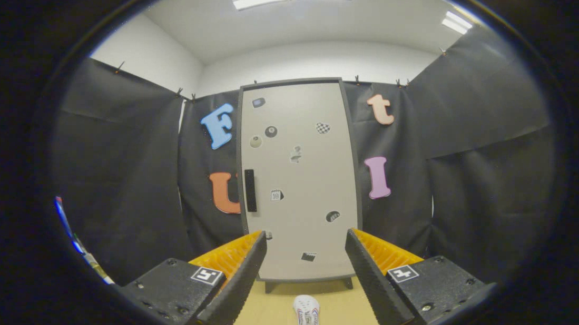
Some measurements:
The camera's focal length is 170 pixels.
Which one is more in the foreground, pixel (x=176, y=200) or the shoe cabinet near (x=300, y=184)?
the shoe cabinet near (x=300, y=184)

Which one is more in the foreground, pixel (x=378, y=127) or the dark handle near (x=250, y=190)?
the dark handle near (x=250, y=190)

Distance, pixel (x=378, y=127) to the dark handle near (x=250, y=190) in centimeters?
109.0 cm

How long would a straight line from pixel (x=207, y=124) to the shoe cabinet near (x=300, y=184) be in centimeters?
110.2 cm

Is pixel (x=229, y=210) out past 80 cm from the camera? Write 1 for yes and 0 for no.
1

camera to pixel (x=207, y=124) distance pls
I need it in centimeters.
125.2 cm

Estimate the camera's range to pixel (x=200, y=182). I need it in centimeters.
120.0 cm

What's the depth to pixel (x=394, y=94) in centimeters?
110.3 cm

